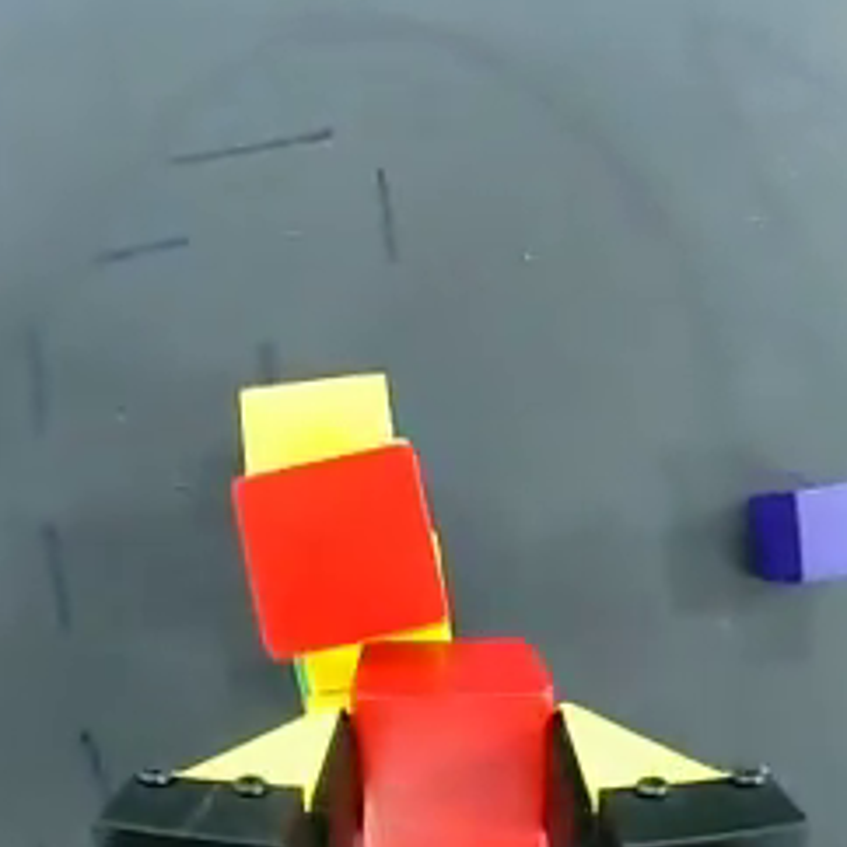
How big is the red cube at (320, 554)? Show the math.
Actual size ≈ 2.9 cm
Edge pixels: (249, 570), (427, 532)
Size in pixels = √((427 − 249)² + (570 − 532)²) = 182 px
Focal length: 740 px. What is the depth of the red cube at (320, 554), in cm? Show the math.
Depth = focal length × actual size / size in pixels = 740 × 2.9 / 182 = 11.8 cm
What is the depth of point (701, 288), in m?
0.255
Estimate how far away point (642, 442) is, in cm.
24.4
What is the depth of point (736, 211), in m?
0.261
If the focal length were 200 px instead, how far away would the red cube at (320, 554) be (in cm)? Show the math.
Depth = focal length × actual size / size in pixels = 200 × 2.9 / 182 = 3.2 cm
